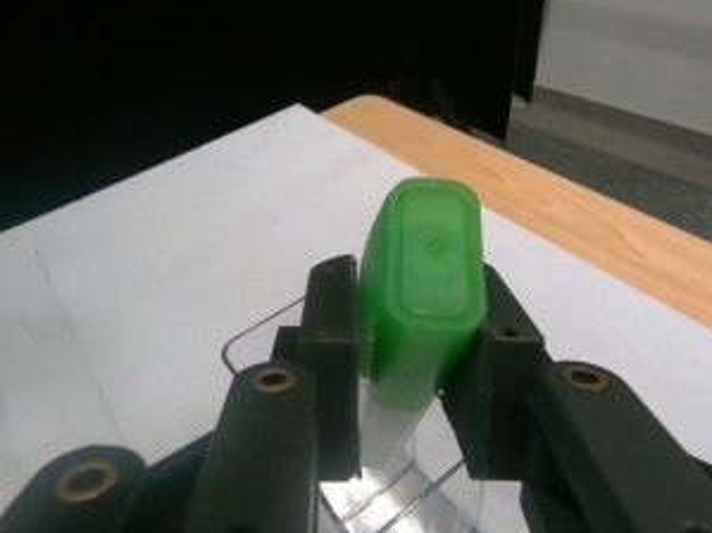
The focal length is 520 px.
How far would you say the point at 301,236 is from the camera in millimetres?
407

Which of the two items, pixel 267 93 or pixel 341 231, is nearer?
pixel 341 231

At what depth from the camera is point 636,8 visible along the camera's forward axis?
148.5cm

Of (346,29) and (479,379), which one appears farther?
(346,29)

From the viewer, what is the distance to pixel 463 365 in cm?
8.5

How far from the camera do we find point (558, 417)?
0.218ft

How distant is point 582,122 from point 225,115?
4.275ft

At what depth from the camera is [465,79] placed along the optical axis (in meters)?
1.451

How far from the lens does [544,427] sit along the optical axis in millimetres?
70

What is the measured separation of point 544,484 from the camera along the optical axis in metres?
0.074

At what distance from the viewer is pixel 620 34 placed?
5.122ft

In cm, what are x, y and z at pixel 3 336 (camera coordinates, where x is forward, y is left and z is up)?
(35.9, 24.8, -5.0)

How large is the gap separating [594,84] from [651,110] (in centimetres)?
20.4

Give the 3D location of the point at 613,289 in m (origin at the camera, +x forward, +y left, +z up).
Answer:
(0.327, -0.163, -0.014)

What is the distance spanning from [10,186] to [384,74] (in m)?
0.870

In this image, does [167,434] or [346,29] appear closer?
[167,434]

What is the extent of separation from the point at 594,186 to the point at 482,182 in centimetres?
121.7

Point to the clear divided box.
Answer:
[372, 488]

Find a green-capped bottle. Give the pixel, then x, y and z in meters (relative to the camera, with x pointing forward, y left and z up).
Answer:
(422, 289), at (0.081, -0.010, -0.004)
